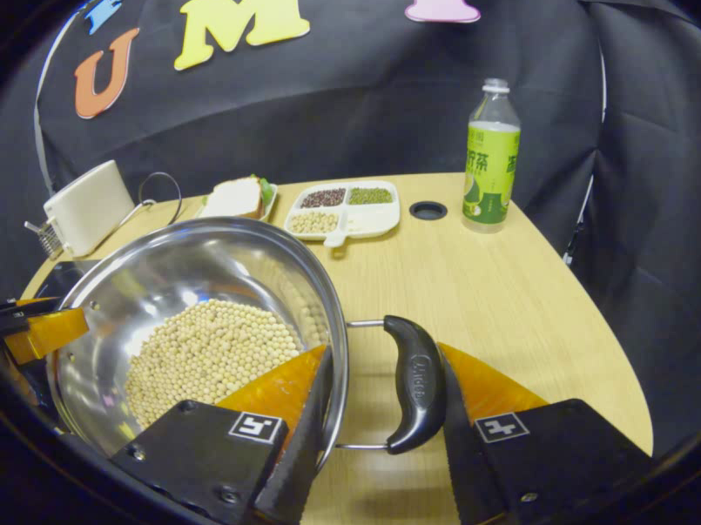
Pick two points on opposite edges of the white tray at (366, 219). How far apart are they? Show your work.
Actual span ≈ 16.3 cm
Edge pixels: (286, 218), (399, 209)
Span in the image = √((399 - 286)² + (218 - 209)²) = 113 px
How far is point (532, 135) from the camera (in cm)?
56.4
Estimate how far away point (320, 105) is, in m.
0.545
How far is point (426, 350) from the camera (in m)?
0.111
